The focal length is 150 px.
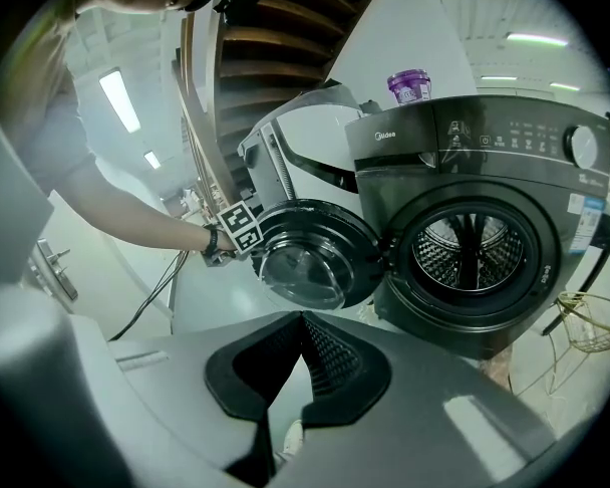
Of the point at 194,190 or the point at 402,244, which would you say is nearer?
the point at 402,244

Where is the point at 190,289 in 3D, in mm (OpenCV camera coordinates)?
(-1425, 582, 1589)

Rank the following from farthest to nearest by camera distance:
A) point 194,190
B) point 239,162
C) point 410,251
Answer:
point 194,190
point 239,162
point 410,251

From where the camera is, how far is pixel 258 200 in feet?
5.845

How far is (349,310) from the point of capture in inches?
32.55

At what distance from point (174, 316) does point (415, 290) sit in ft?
6.644

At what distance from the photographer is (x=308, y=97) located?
1.503 feet

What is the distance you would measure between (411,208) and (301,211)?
268 mm

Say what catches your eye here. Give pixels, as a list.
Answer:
- washing machine (453, 332)

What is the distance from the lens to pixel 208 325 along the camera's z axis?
1.038m

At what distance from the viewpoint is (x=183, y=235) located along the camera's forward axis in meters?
0.246

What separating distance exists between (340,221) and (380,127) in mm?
232

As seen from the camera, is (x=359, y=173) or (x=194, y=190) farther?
(x=194, y=190)

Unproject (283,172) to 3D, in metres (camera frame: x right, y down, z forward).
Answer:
(-0.102, -0.340, 0.671)

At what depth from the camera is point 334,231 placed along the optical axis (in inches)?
15.11

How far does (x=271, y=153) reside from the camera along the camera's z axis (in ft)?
2.104

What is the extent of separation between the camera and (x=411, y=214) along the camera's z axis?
1.029 feet

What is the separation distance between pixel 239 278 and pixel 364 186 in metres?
1.476
